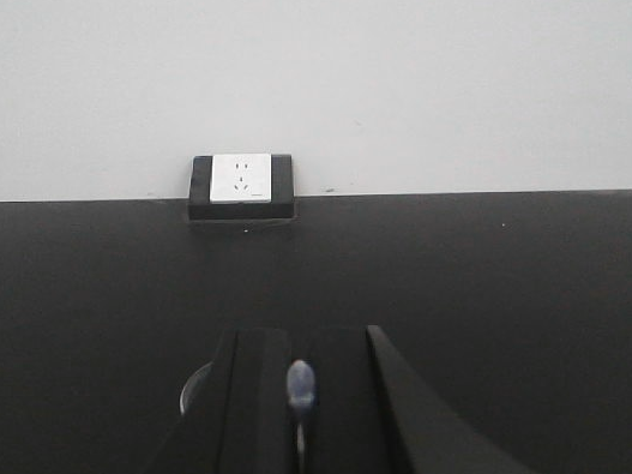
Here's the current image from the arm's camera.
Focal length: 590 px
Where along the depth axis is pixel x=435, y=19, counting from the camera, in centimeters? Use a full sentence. In camera coordinates, pixel x=435, y=19 has a depth of 78.9 cm.
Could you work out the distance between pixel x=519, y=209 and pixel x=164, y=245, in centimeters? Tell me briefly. Straight-line distance, pixel x=519, y=209 to pixel x=164, y=245: 48.1 cm.
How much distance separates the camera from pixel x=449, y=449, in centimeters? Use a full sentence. Measured from the camera, pixel x=449, y=449 is 8.0 cm away.
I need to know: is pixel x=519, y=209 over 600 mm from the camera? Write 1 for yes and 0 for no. 1
